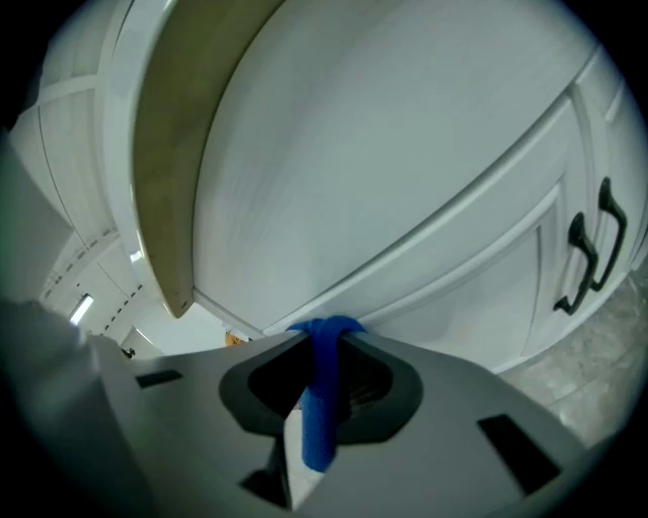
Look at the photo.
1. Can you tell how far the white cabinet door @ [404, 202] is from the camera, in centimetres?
5.6 centimetres.
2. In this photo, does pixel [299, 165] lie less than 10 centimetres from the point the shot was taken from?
Yes.
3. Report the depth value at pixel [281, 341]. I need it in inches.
3.4 inches.
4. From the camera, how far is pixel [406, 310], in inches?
3.8 inches.
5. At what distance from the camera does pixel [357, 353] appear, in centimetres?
7.8 centimetres.
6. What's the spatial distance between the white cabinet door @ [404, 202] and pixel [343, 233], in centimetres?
2.9 centimetres.
